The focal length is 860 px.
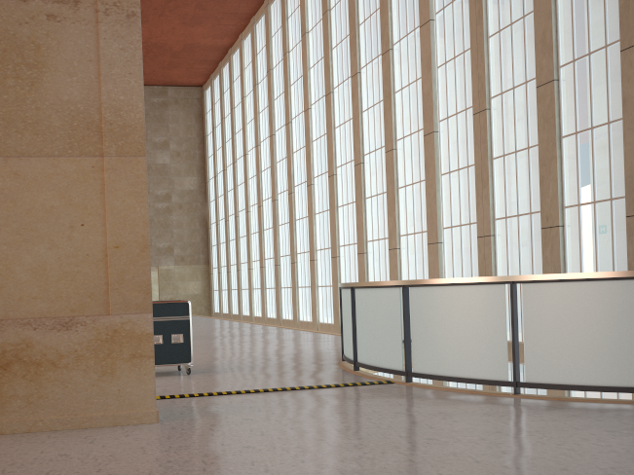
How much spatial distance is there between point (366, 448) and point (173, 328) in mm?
9104

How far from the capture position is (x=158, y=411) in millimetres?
11139

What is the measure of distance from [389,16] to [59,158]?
21915mm

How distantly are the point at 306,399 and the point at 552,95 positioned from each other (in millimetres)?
11716

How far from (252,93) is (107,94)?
4069 cm

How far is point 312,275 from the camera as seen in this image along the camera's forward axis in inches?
1589

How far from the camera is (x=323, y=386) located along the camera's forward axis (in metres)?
14.4

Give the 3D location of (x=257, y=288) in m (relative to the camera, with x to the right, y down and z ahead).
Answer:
(-3.56, 3.07, 51.38)

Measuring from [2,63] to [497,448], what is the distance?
7.58 metres

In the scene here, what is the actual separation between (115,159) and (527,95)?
14.2 metres

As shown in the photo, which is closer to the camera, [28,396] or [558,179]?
[28,396]

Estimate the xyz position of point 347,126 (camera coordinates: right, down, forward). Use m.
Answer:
(1.21, -4.54, 35.82)

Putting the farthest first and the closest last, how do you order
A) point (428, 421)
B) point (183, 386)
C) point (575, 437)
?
point (183, 386), point (428, 421), point (575, 437)

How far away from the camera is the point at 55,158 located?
36.2 ft

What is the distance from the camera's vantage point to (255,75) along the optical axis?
50.1m

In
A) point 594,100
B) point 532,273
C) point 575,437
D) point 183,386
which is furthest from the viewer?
point 532,273

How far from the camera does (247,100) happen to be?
52786 mm

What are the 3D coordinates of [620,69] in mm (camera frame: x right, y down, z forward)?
(6488, -3571, 19149)

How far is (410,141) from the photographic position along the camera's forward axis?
2975 centimetres

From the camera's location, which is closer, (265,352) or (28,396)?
(28,396)

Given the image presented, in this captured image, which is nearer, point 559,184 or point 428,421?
point 428,421

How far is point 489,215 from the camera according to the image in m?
24.3

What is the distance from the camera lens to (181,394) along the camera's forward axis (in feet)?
45.3
